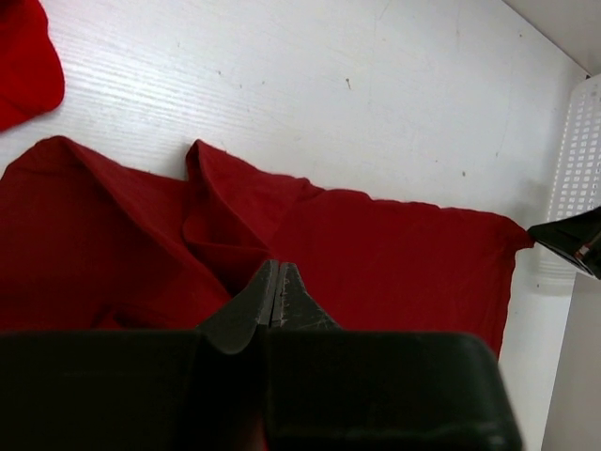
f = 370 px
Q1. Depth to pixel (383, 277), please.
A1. approx. 40.1 centimetres

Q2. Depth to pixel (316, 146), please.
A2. approx. 33.7 centimetres

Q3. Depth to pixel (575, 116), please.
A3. approx. 55.6 centimetres

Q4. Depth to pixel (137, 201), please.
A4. approx. 25.2 centimetres

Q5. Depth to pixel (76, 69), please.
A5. approx. 23.2 centimetres

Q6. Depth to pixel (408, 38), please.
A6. approx. 37.7 centimetres

